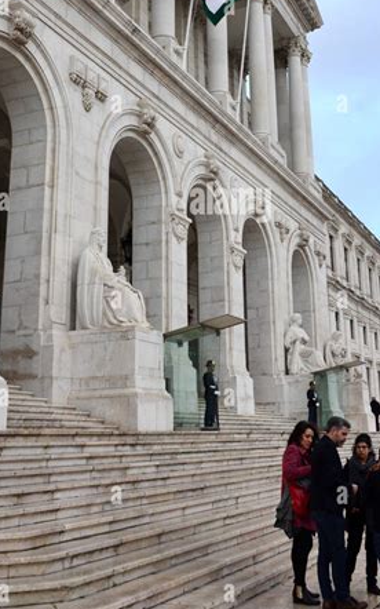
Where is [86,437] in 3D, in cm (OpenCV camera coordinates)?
(-144, 184, 1054)

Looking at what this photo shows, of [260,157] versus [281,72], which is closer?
[260,157]

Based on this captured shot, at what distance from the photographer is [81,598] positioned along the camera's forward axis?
6.36 meters

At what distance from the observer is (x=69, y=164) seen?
49.6 ft

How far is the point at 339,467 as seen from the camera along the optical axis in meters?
6.53

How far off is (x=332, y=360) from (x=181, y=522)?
21212 mm

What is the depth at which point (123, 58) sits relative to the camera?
17.3 metres

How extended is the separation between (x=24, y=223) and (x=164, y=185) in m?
5.36

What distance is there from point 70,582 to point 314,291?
2484cm

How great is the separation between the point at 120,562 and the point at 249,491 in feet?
14.9

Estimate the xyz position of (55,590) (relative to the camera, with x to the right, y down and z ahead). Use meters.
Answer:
(-1.07, 2.28, 6.18)

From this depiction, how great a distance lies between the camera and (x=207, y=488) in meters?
10.7

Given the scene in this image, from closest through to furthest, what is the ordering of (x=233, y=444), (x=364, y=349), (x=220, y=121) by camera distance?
(x=233, y=444) → (x=220, y=121) → (x=364, y=349)

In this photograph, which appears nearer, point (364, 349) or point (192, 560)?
point (192, 560)

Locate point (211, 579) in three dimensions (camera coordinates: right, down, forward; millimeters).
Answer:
(224, 2743, 7634)

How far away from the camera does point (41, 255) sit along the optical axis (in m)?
14.4

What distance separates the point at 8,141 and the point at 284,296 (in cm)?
1178

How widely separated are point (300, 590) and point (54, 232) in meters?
9.42

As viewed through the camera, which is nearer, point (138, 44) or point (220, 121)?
point (138, 44)

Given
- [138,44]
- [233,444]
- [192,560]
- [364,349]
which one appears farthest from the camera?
[364,349]

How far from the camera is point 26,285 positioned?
1441cm

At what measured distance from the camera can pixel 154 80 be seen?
18.8 metres

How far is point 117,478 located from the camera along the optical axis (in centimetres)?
937
